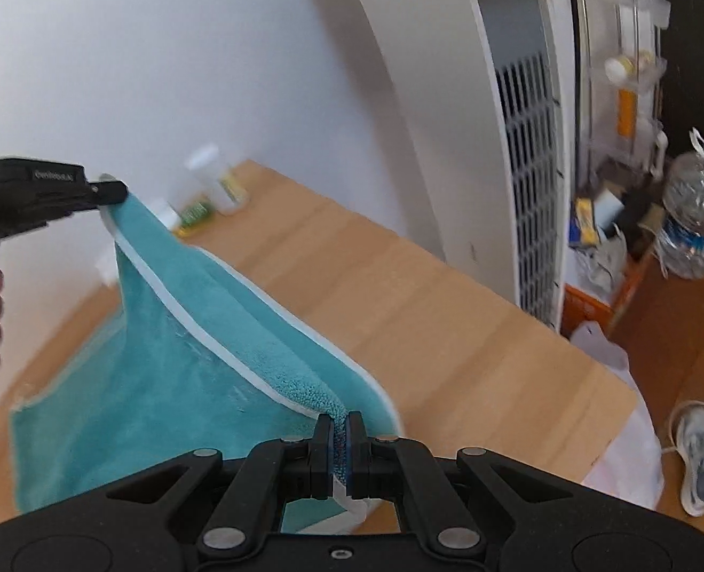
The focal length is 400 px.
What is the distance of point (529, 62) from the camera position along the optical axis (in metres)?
0.370

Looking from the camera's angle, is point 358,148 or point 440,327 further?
point 358,148

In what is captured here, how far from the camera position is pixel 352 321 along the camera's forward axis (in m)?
0.218

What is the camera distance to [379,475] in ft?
0.293

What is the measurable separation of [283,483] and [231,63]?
498mm

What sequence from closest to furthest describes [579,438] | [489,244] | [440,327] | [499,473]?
[499,473] < [579,438] < [440,327] < [489,244]

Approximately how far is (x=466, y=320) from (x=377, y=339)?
4.8cm

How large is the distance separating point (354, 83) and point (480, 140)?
241 millimetres

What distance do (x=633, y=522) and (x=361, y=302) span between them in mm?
185

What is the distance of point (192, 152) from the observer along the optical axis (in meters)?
0.464

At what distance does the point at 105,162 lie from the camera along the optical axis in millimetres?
395

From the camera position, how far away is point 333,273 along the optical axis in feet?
0.801

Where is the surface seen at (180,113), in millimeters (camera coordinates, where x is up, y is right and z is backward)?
(218, -208, -426)

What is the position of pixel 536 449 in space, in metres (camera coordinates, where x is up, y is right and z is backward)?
(-0.071, 0.083, -0.153)

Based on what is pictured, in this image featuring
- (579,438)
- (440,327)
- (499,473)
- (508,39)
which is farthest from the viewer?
(508,39)

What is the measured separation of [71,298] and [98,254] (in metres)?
0.071

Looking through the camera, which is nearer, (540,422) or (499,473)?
(499,473)

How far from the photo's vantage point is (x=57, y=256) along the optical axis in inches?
15.74

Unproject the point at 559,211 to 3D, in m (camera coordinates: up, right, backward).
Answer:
(0.128, 0.331, -0.571)

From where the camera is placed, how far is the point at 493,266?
580mm

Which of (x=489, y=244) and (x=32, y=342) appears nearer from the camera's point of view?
(x=32, y=342)

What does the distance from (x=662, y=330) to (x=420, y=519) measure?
44.47 inches

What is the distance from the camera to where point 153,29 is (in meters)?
0.347
